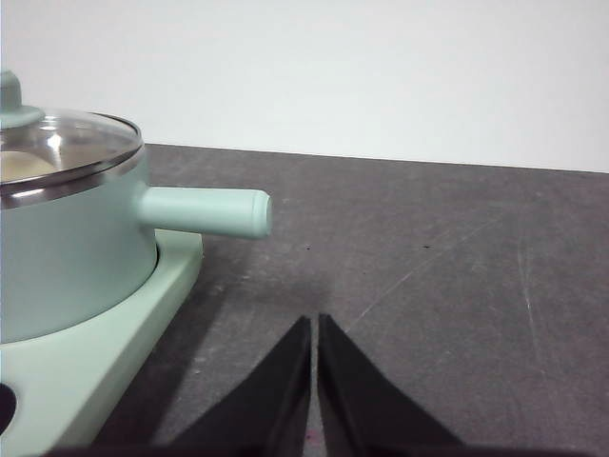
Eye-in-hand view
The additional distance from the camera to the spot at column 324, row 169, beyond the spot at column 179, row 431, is 40.7 centimeters.
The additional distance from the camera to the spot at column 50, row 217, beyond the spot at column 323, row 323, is 10.7 centimeters.
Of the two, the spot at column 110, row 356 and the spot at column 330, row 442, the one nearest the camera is the spot at column 330, row 442.
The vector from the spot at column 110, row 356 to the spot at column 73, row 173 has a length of 9.9 centimeters.
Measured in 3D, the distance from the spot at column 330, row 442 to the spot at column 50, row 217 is 19.0 centimeters.
